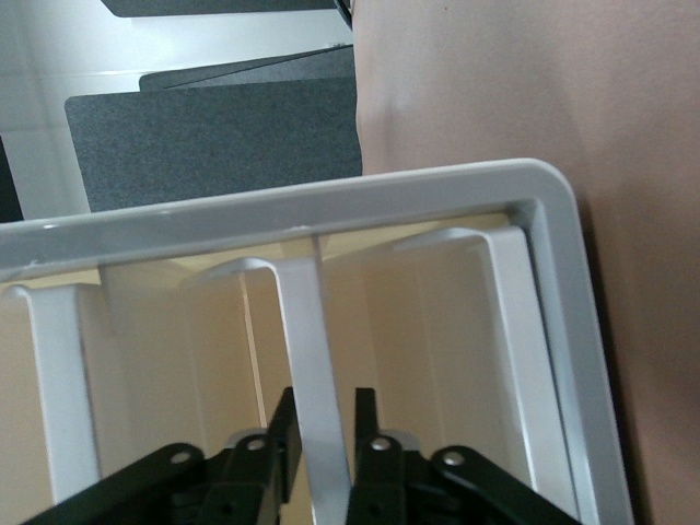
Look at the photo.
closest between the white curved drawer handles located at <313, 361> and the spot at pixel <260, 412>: the white curved drawer handles located at <313, 361>
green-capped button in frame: no
